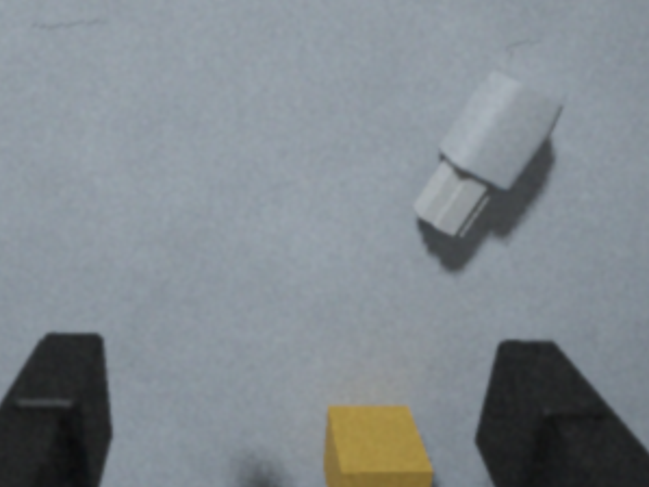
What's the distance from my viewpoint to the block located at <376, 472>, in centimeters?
16.2cm
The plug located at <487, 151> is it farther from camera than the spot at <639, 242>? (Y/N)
N
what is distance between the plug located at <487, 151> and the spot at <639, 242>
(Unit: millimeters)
61mm
